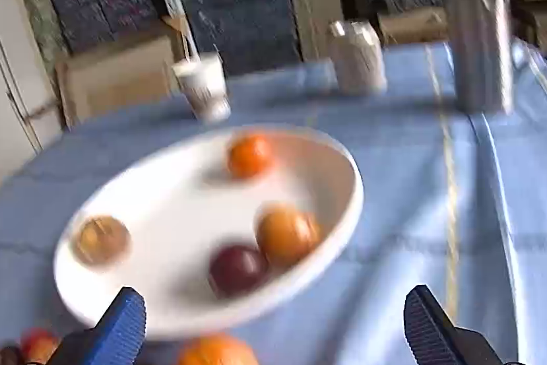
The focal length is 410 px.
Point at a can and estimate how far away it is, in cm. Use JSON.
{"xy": [356, 52], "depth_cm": 48.1}
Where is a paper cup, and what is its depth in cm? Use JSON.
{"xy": [198, 76], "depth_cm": 55.3}
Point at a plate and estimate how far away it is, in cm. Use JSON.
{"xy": [180, 204], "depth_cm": 38.3}
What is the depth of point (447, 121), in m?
0.41
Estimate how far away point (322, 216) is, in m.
0.31
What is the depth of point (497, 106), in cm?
38.4
